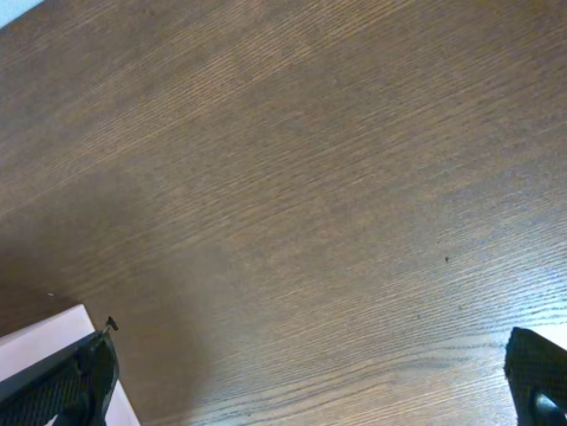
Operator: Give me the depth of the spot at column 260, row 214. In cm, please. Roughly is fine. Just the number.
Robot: 33
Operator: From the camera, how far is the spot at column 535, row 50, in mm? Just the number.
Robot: 271
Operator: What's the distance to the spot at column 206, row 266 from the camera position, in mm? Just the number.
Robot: 346
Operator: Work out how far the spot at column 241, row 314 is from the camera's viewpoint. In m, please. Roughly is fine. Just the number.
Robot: 0.34
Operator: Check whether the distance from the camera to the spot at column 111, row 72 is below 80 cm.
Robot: Yes
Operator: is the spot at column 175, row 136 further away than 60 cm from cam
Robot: No
